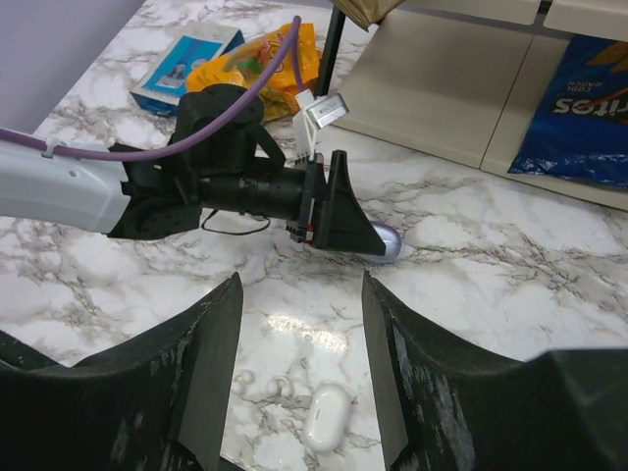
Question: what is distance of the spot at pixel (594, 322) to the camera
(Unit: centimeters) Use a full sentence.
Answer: Seen from the camera, the spot at pixel (594, 322) lies at a depth of 40.9 centimeters.

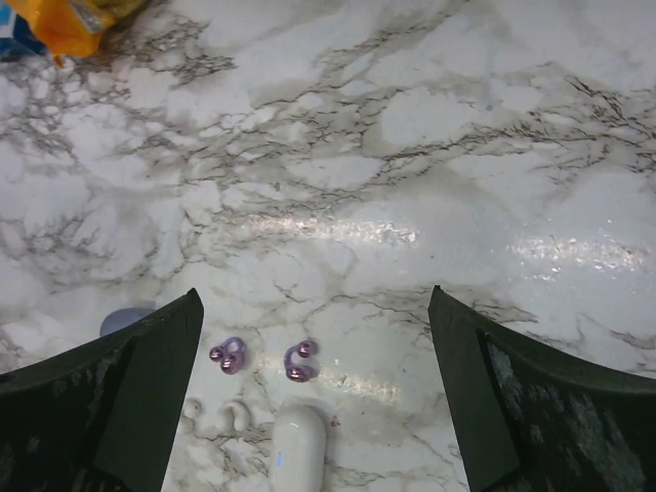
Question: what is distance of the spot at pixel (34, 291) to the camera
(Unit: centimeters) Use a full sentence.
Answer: Seen from the camera, the spot at pixel (34, 291) lies at a depth of 41.9 centimeters.

